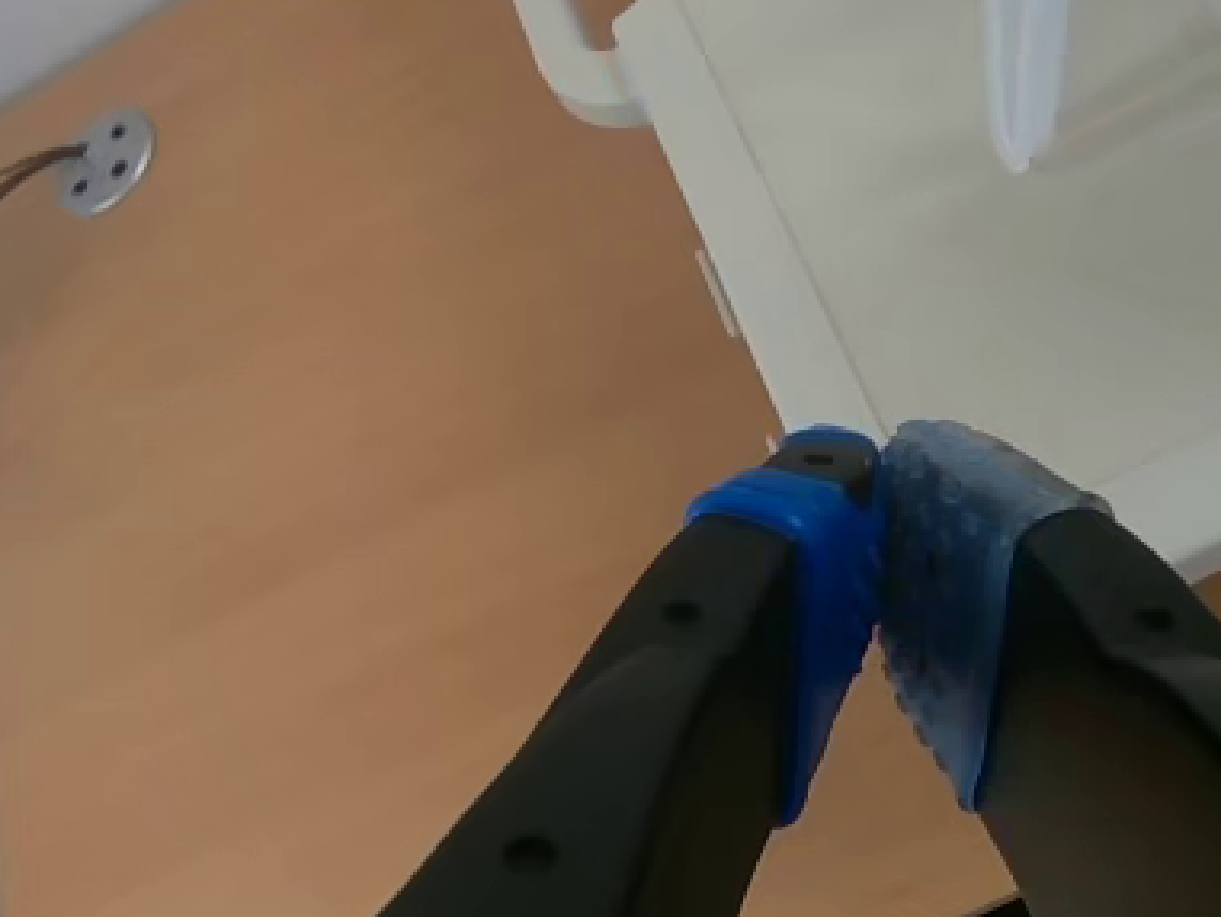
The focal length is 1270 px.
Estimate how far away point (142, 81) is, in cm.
78.5
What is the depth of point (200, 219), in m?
0.72
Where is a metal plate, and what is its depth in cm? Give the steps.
Location: (120, 142)
Opposite edges: (64, 205), (150, 119)
Span in the image = sqrt((150 - 64)^2 + (205 - 119)^2) = 122 px
Actual span ≈ 7.5 cm
Depth = focal length * actual span / span in the image = 1270 * 7.5 / 122 = 78.1 cm
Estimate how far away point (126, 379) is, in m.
0.69
